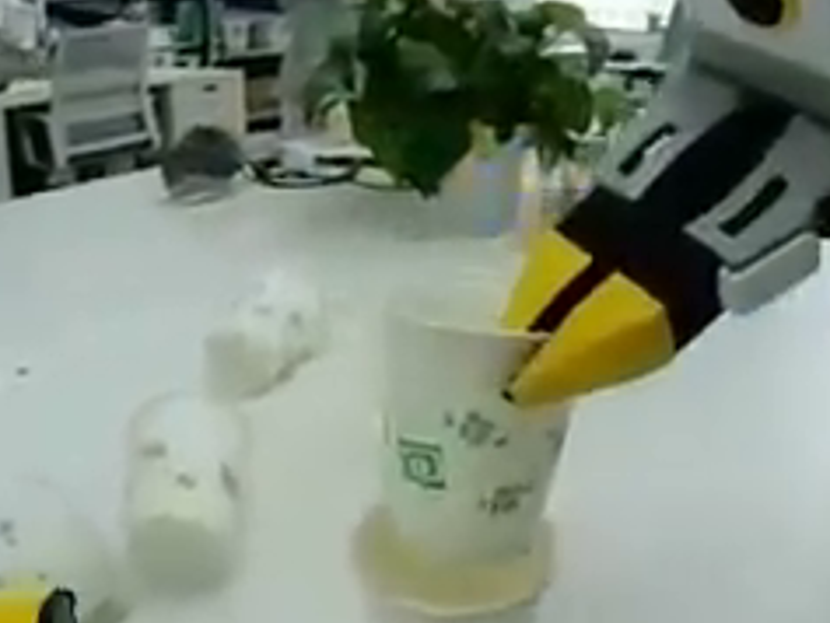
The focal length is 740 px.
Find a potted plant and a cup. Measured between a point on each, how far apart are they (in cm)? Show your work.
Potted plant: at (446, 82), depth ≈ 79.0 cm
Cup: at (467, 460), depth ≈ 22.2 cm
Offset across the image ≈ 25.1 cm
Depth offset = 79.0 − 22.2 = 56.8 cm
Total distance = √(offset across the image² + depth offset²) = √(25.1² + 56.8²) = 62.1 cm
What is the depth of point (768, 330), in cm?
64.9
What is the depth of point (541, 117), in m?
0.856
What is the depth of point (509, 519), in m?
0.232
